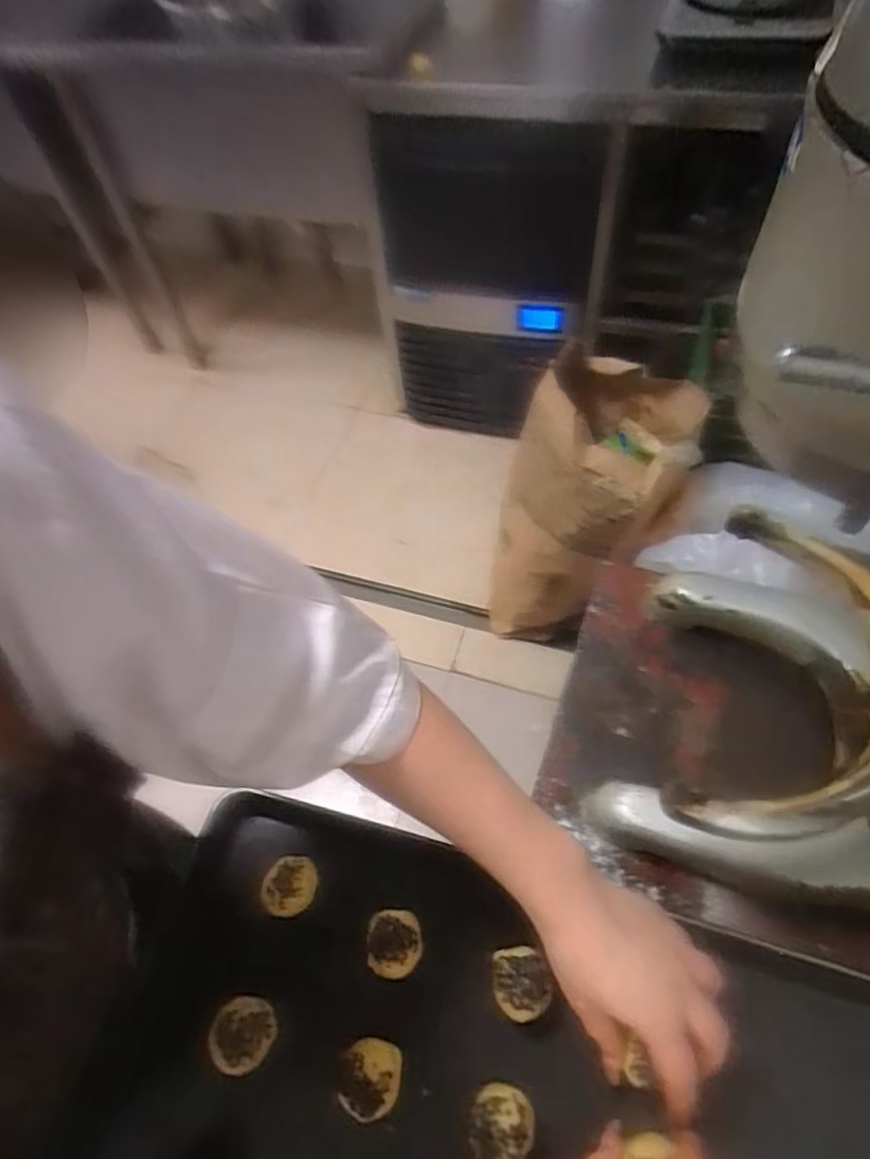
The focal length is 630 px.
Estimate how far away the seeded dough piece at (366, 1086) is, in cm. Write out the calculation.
Edges: (369, 1037), (369, 1124)
Real size: about 5.6 cm
Size in pixels = 1124 - 1037 = 87 px
Depth = focal length * real size / size in pixels = 630 * 5.6 / 87 = 40.6 cm
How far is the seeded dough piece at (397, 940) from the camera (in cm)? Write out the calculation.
Edges: (394, 908), (394, 981)
Real size: about 5.1 cm
Size in pixels = 981 - 908 = 73 px
Depth = focal length * real size / size in pixels = 630 * 5.1 / 73 = 44.0 cm
